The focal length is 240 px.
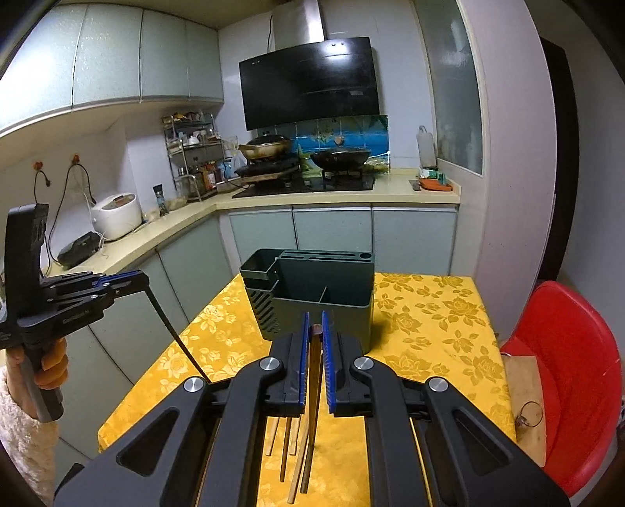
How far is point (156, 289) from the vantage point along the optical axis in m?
0.84

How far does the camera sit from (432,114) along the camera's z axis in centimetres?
113.8

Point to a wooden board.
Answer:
(524,410)

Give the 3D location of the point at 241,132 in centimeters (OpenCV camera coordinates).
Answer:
(-50.2, -90.9, 151.0)

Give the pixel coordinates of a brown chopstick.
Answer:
(313, 382)

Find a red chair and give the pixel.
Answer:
(566, 371)

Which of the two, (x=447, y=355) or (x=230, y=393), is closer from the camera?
(x=230, y=393)

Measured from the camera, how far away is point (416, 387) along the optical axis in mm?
69

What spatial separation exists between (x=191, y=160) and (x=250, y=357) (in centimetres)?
141.0

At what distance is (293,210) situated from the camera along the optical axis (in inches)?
43.36

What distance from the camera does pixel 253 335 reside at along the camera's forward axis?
0.47 metres

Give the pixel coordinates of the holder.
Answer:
(324, 308)

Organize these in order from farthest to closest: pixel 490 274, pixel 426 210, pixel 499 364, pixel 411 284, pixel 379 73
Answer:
1. pixel 379 73
2. pixel 426 210
3. pixel 490 274
4. pixel 411 284
5. pixel 499 364

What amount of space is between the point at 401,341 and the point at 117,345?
3.056 feet

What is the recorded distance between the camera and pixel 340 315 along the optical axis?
14.07 inches

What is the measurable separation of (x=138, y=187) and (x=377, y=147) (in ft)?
4.75

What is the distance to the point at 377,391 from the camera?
64 millimetres

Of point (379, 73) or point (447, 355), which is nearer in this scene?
point (447, 355)

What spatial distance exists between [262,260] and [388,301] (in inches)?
11.26

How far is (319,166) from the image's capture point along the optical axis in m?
1.18

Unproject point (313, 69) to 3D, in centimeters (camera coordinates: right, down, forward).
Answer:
(0.7, -111.1, 108.4)
